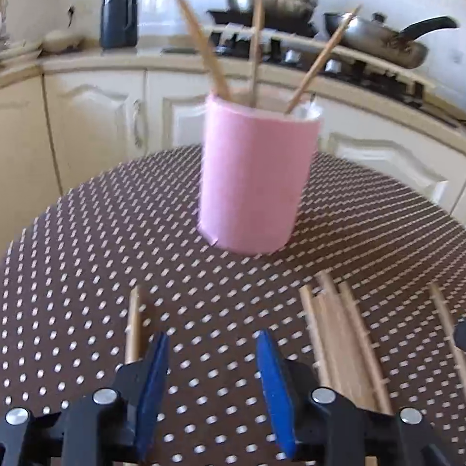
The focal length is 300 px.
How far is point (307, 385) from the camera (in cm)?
8.6
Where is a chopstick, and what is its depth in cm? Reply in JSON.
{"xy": [331, 44], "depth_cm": 18.2}
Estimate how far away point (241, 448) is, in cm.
13.4
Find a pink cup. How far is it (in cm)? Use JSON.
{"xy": [258, 154], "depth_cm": 17.9}
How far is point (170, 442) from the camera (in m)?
0.13
